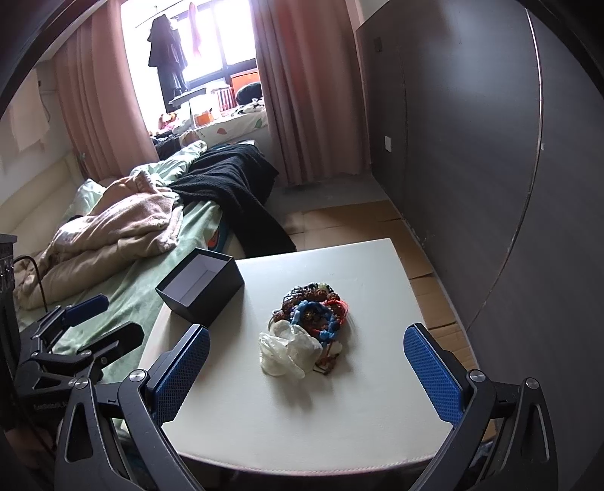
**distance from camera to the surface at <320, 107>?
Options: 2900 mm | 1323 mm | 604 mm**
1323 mm

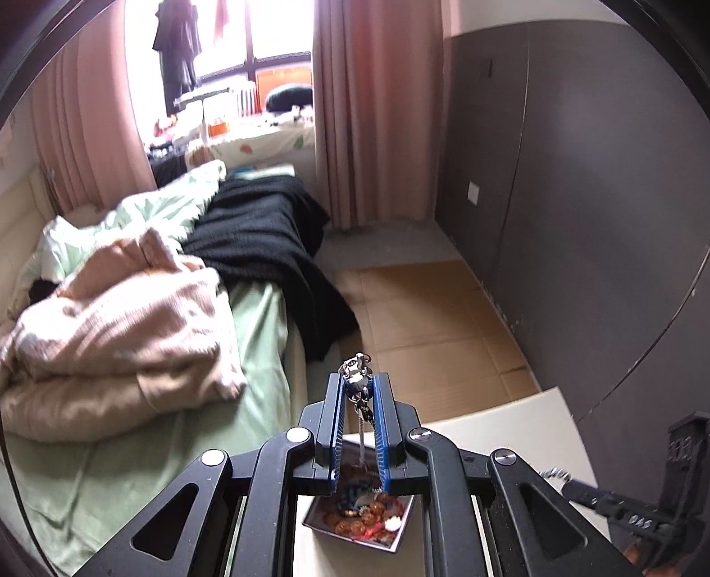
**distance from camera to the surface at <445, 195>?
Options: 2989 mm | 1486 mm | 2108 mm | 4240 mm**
1486 mm

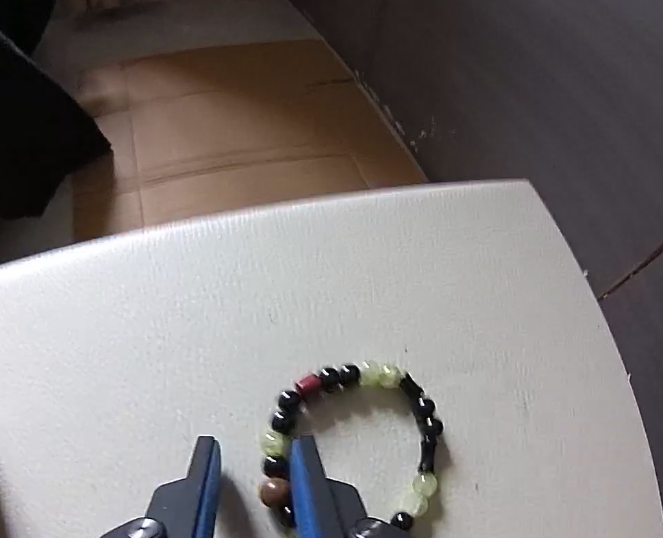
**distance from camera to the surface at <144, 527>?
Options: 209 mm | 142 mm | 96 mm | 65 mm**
65 mm

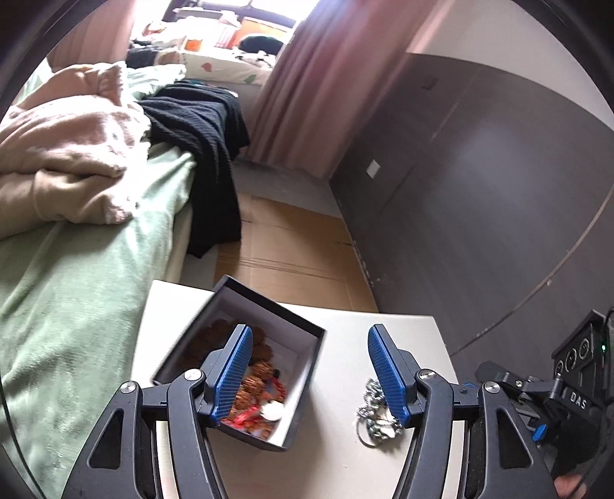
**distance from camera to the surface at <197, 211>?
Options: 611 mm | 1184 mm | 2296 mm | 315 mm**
611 mm

